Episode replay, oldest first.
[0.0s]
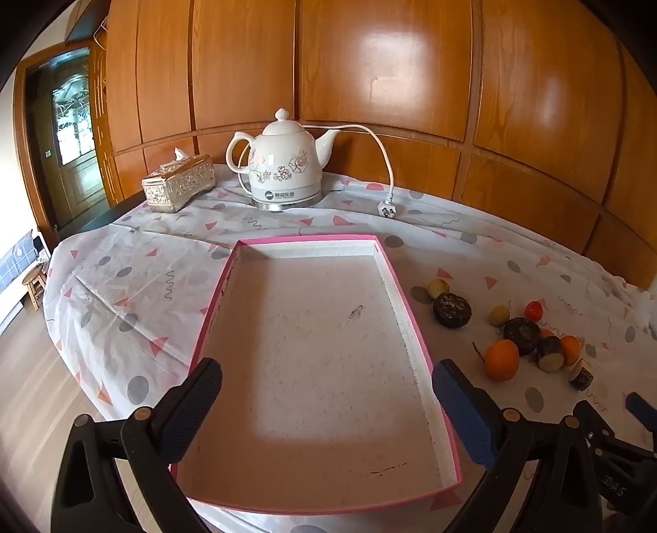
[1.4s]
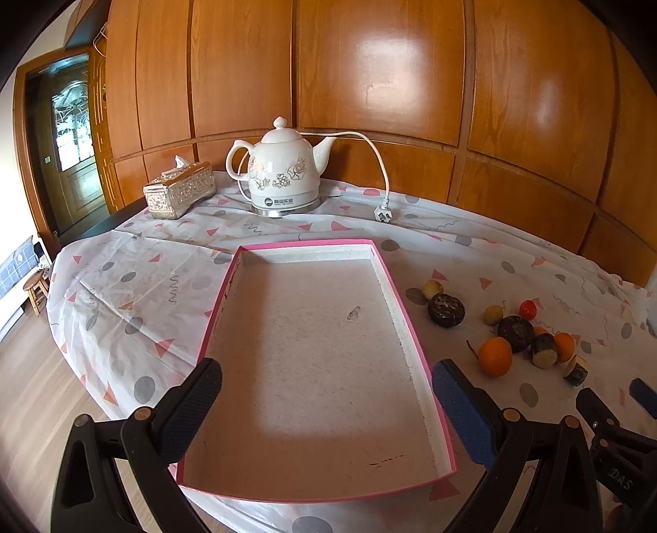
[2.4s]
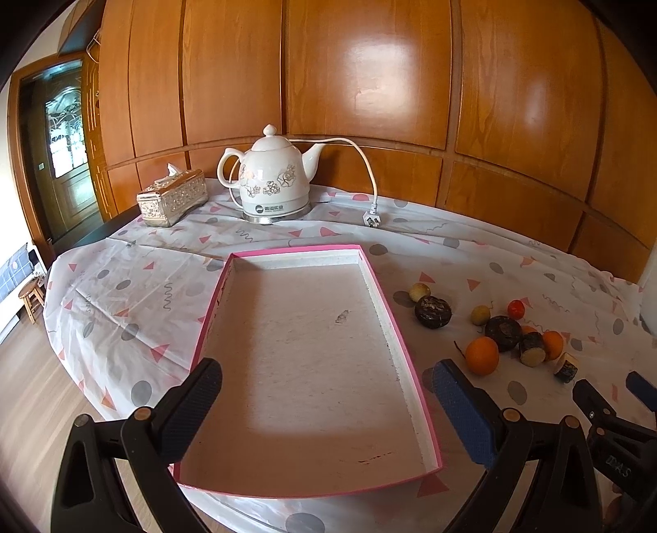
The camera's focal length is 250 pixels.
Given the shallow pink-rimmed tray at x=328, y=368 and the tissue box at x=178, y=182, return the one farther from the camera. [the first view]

The tissue box.

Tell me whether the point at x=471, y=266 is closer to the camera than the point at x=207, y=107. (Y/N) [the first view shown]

Y.

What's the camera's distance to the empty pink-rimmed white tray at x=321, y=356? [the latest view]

23.9 cm.

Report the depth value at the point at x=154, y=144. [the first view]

69.2 cm.

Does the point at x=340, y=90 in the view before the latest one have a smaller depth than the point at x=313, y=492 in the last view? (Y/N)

N.

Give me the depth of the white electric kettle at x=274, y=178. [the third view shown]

43.5 cm.

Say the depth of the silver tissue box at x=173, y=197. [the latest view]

49.6 cm.

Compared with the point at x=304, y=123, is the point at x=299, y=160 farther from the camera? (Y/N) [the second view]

N.

